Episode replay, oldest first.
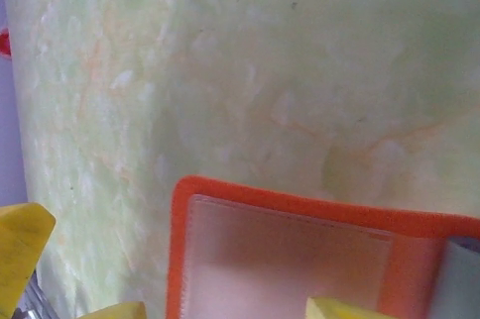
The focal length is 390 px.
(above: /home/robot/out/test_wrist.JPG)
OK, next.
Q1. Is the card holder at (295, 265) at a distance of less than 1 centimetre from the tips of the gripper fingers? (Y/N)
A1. N.

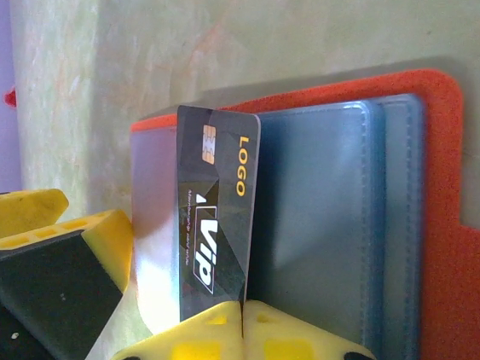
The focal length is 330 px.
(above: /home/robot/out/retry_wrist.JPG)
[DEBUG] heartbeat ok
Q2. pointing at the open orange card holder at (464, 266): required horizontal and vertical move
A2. 4.2 centimetres right / 3.2 centimetres up.

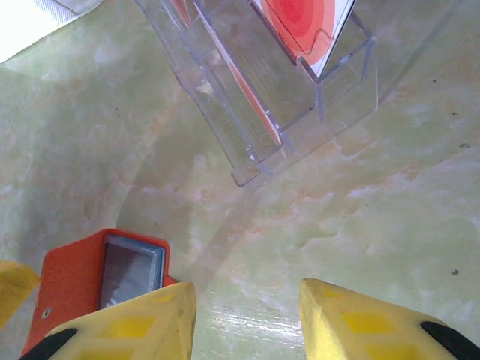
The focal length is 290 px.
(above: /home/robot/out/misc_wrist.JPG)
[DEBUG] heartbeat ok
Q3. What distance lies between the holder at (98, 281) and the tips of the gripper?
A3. Around 22.9 centimetres.

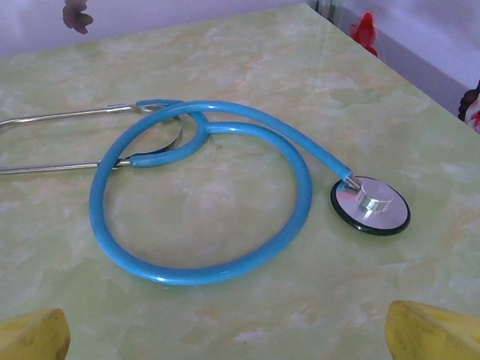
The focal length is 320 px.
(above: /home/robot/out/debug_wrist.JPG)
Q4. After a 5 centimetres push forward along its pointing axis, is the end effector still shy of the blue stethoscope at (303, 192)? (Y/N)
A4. Y.

